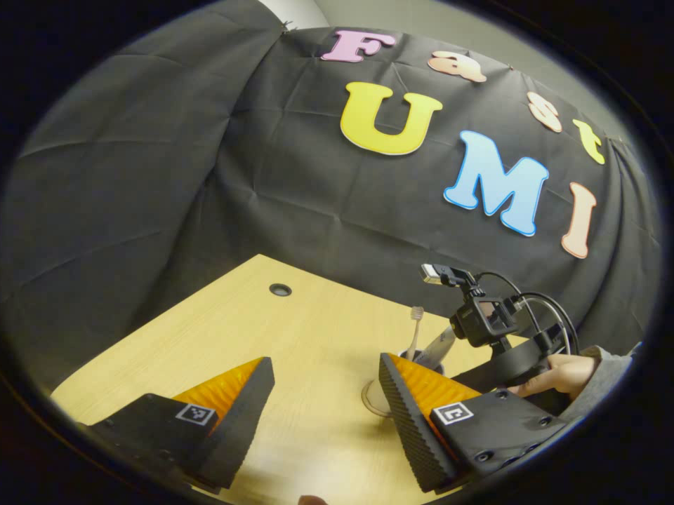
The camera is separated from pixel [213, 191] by 875 mm.
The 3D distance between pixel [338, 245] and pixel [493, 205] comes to 624 mm.
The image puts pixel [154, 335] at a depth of 305 mm.
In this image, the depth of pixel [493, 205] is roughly 673 mm.
